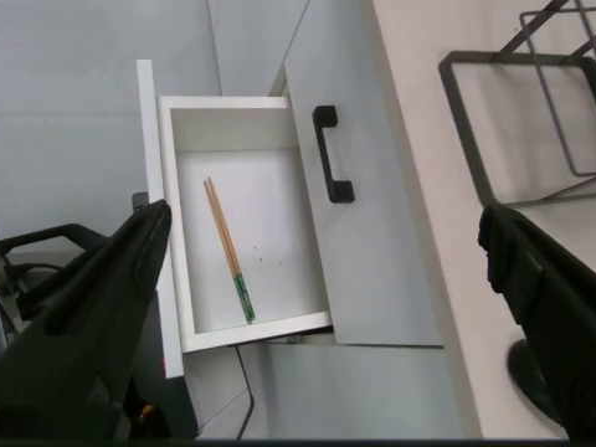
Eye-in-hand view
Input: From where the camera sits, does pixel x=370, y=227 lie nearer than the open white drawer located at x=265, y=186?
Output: yep
